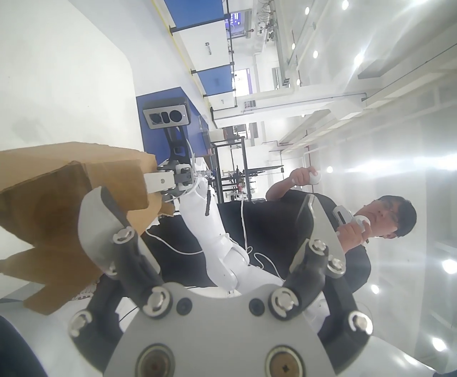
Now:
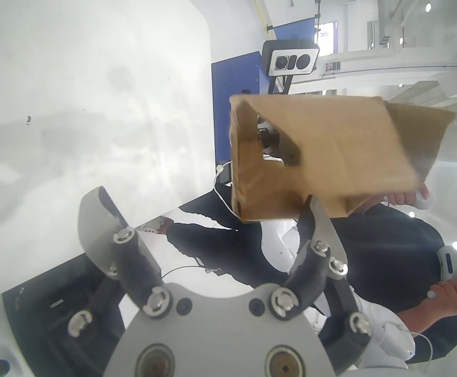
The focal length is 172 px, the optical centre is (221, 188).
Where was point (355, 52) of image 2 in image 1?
[265, 92]
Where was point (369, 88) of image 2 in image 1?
[280, 120]
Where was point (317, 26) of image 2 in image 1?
[233, 72]
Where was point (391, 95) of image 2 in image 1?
[297, 124]
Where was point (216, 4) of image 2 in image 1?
[141, 47]
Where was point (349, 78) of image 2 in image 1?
[264, 113]
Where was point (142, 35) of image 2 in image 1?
[56, 64]
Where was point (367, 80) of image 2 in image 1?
[277, 114]
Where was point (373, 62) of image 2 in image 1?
[279, 99]
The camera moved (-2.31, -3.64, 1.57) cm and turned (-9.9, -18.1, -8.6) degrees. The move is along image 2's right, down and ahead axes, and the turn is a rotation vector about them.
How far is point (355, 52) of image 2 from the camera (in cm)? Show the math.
Match in image 1: (265, 92)
Lens distortion: too large to triangulate
Depth ≈ 419.3 cm
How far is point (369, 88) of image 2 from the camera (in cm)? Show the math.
Match in image 1: (280, 120)
Lens distortion: too large to triangulate
Depth ≈ 507.6 cm
